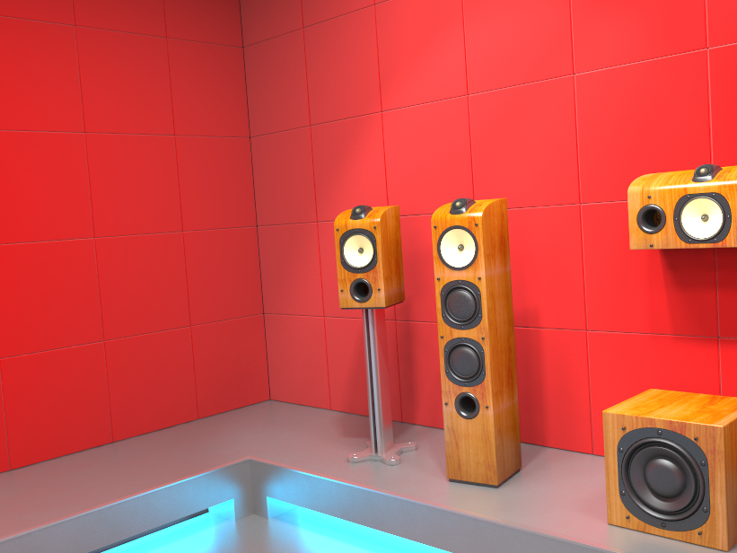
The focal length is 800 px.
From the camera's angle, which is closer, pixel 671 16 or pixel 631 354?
pixel 671 16

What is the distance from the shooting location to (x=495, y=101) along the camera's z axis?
335 cm

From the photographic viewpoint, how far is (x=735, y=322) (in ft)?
9.13

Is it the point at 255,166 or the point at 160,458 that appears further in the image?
the point at 255,166

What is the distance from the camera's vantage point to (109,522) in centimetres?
297

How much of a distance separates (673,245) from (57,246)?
263 centimetres

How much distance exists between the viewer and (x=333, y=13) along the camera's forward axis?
3.93m

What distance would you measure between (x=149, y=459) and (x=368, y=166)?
1701 millimetres

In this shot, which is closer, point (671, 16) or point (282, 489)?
point (671, 16)

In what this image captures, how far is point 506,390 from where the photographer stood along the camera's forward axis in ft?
9.73

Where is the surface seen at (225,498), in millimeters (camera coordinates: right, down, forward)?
(-605, 941, 3360)

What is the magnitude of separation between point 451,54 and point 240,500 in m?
2.14

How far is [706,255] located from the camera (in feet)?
9.27

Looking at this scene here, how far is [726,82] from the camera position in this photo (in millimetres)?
2723

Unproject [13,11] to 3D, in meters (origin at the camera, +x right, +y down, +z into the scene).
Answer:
(-1.58, -1.18, 3.49)

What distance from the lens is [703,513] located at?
230 cm

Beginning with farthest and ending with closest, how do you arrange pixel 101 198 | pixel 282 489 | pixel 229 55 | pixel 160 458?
pixel 229 55 → pixel 101 198 → pixel 160 458 → pixel 282 489

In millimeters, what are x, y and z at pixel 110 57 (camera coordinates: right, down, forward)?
(-1253, -1063, 3835)

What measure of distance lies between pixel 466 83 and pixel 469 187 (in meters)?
0.45

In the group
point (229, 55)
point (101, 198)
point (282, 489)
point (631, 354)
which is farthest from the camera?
point (229, 55)

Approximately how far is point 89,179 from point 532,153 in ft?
6.76

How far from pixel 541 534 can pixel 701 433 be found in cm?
57

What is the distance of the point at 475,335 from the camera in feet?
9.42
